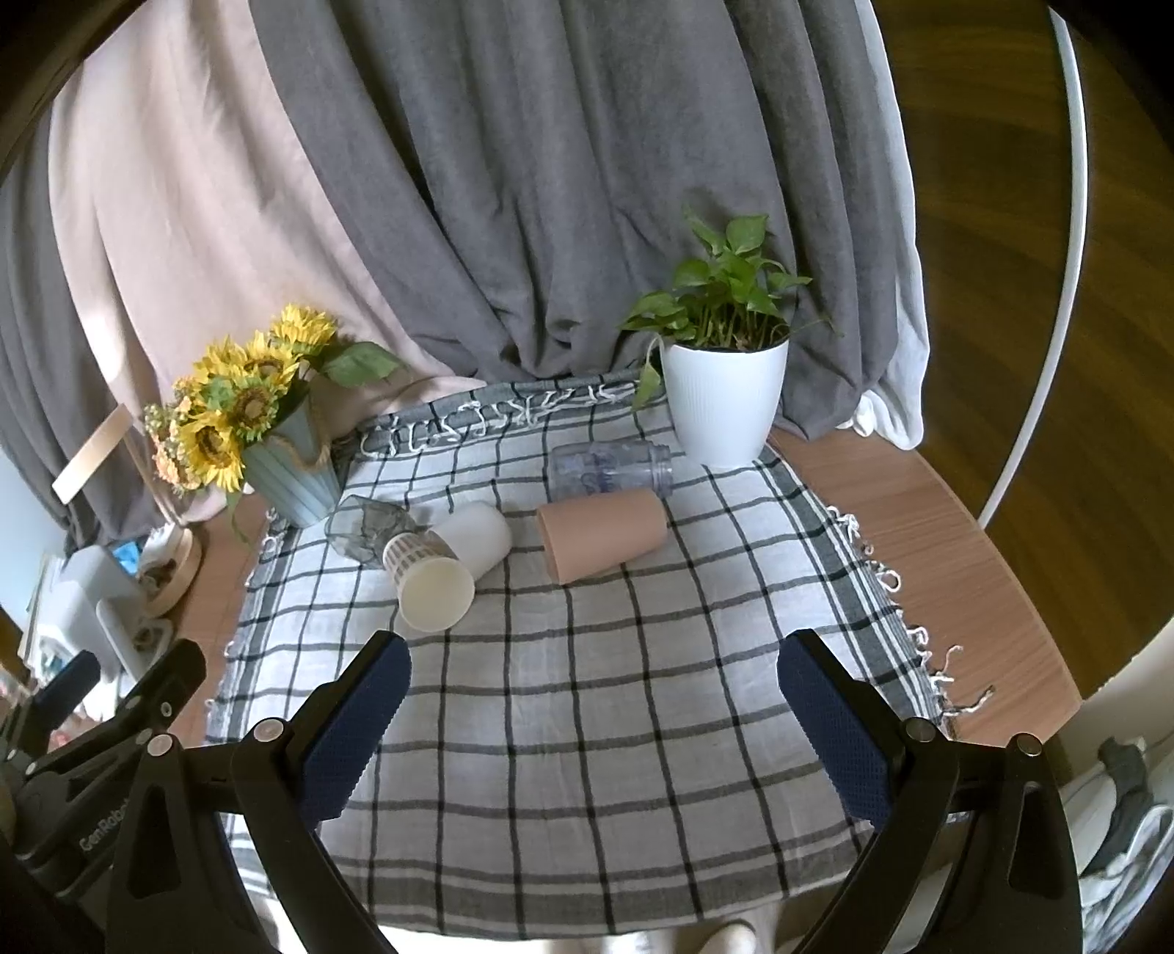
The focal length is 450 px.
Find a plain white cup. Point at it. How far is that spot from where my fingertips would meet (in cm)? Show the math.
Where the fingertips would meet: at (596, 628), depth ≈ 12.9 cm
Plain white cup: at (478, 538), depth ≈ 40.4 cm
Forward = object depth - fingertip depth = 40.4 - 12.9 = 27.5 cm
Right of the fingertips ≈ -10.6 cm
Down from the fingertips ≈ -0.5 cm
Total distance = √(forward² + right² + down²) = √(27.5² + (-10.6)² + (-0.5)²) = 29.5 cm
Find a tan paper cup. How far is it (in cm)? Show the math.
Position in the image: (593, 534)
Edges: (544, 547), (665, 518)
Size in the image = √((665 - 544)² + (547 - 518)²) = 124 px
True size ≈ 11.1 cm
Distance from the camera = focal length × true size / size in the image = 450 × 11.1 / 124 = 40.3 cm
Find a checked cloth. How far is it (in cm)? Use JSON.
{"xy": [593, 756], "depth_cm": 29.6}
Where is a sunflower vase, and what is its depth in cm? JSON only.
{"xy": [287, 468], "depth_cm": 46.0}
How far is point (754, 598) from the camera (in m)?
0.373
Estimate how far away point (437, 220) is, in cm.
43.2
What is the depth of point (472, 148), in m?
0.370
